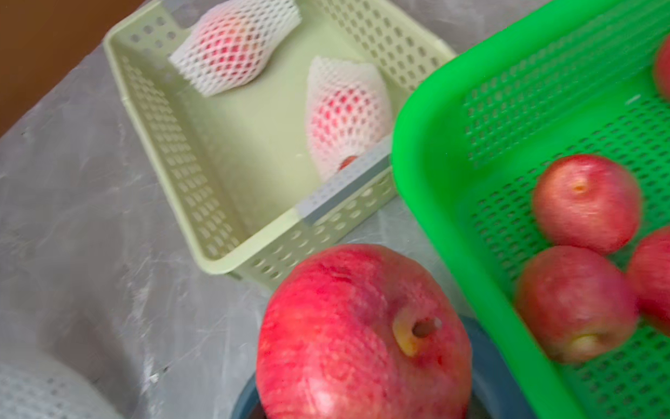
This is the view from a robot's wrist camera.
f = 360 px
the point at 618,319 z-depth ... 176 millimetres.
viewer distance to the point at 129,367 ... 312 millimetres.
range to the point at 106,140 ... 445 millimetres.
camera depth of the point at 275,331 ... 92 millimetres.
the point at 516,367 z distance from camera ... 146 millimetres.
distance camera to the point at 320,133 ... 278 millimetres.
